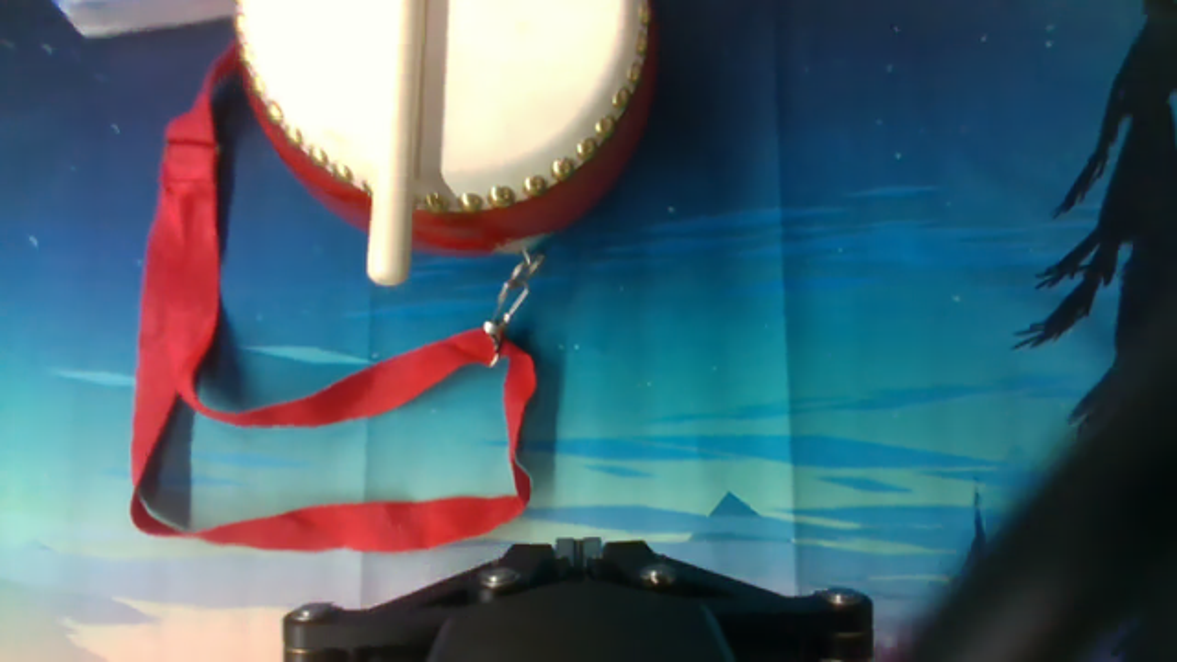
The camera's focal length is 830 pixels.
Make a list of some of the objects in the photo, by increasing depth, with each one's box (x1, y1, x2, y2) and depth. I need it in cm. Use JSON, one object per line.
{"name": "wooden drumstick", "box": [368, 0, 427, 287], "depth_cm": 30.6}
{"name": "white object", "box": [237, 0, 642, 195], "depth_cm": 32.3}
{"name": "red drum", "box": [235, 0, 655, 254], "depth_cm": 32.3}
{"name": "red strap", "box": [131, 48, 535, 552], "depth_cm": 41.2}

